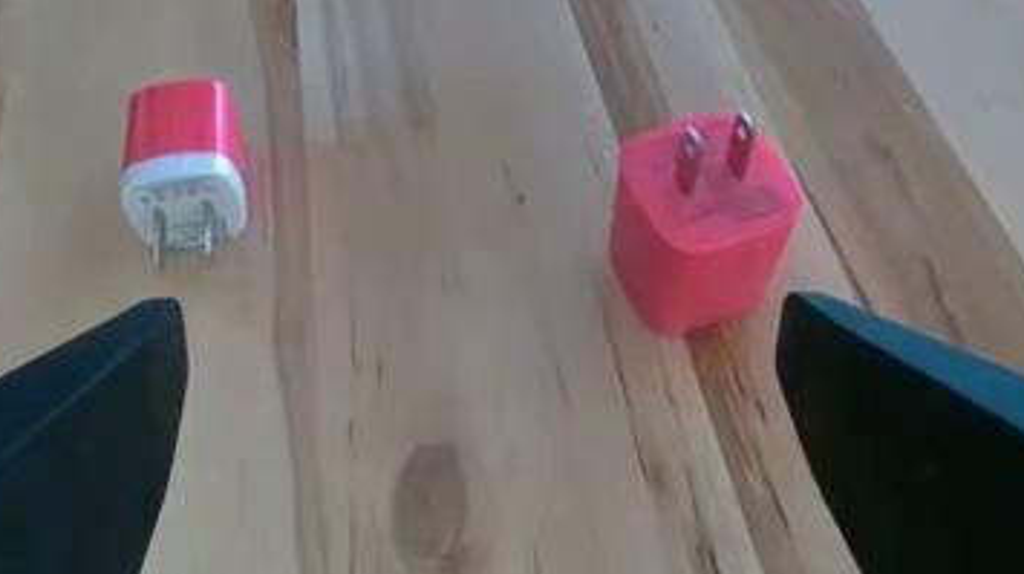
Q1. A vertical line starts at the photo's centre and slides sideways. To reach a side edge without ever crossing the red adapter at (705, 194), which way should it slide, left or right?
A1. left

Q2. Which way should a virtual pan shift the view, left or right, so that the red adapter drifts toward the edge?
A2. left

